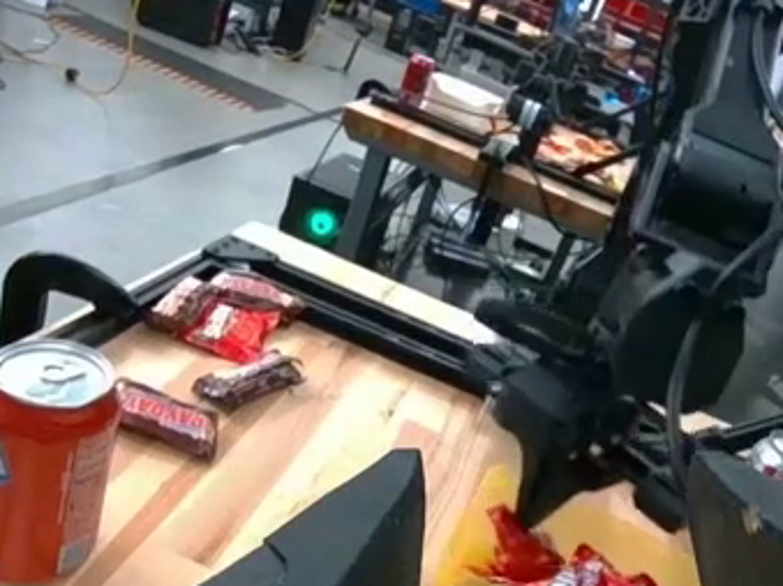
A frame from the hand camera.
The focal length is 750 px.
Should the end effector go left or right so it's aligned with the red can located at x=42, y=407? Going by the photo, left.
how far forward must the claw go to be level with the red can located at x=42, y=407 The red can located at x=42, y=407: 221 millimetres.
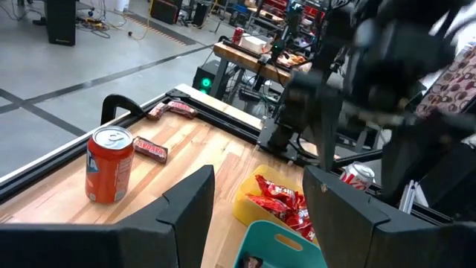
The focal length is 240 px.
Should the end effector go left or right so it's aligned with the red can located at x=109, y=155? Going by the photo, left.
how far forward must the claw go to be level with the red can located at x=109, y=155 The red can located at x=109, y=155: 218 millimetres.
